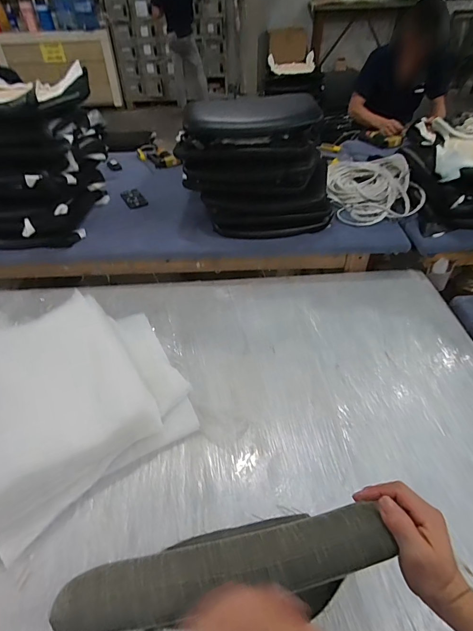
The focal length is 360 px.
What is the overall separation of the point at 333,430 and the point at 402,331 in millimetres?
443

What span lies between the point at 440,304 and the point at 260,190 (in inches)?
28.63

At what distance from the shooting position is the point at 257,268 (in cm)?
142.5

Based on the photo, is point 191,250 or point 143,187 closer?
point 191,250

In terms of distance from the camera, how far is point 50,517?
0.740m

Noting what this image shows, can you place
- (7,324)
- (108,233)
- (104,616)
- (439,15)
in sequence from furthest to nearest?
(439,15)
(108,233)
(7,324)
(104,616)

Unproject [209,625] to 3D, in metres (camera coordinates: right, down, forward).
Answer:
(-0.017, 0.193, 0.218)

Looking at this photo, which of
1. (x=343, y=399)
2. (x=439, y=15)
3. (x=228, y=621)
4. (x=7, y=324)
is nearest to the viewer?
(x=228, y=621)

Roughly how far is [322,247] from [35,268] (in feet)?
3.589

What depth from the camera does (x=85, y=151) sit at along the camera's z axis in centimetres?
139.8

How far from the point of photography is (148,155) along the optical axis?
190.5 centimetres

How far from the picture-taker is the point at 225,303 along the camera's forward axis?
4.167 ft

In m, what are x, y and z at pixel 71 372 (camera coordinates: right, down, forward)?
(-0.412, 0.142, 0.898)

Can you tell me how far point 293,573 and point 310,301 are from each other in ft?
3.235

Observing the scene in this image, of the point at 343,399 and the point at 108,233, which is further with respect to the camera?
the point at 108,233

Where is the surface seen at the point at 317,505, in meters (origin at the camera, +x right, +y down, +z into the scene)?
(0.179, 0.419, 0.786)

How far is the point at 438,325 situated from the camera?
117.1cm

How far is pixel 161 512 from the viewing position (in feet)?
2.567

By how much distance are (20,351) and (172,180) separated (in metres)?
1.084

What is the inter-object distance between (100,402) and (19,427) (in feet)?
0.546

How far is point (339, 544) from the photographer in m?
0.395

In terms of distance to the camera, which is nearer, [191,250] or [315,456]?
[315,456]

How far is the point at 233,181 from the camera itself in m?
1.228
